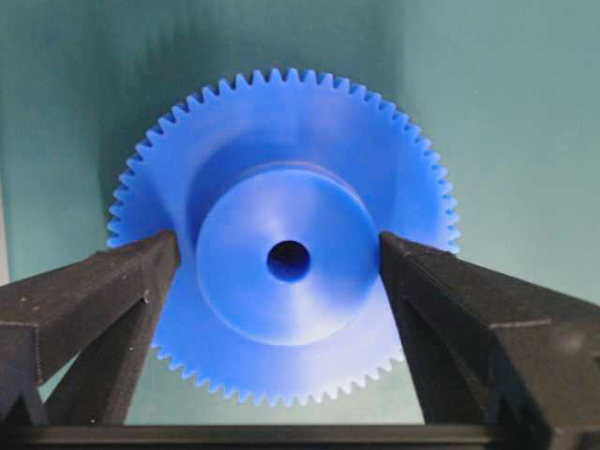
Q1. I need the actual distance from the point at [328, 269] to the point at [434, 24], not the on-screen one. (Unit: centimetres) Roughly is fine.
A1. 7 centimetres

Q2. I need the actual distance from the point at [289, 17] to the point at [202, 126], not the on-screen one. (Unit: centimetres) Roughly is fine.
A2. 4 centimetres

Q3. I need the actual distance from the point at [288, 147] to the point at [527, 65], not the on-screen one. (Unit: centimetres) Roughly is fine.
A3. 7 centimetres

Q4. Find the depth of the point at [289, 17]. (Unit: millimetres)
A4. 150 millimetres

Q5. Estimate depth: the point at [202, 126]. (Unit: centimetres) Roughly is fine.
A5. 14 centimetres

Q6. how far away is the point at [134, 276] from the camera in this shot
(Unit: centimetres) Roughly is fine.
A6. 13 centimetres

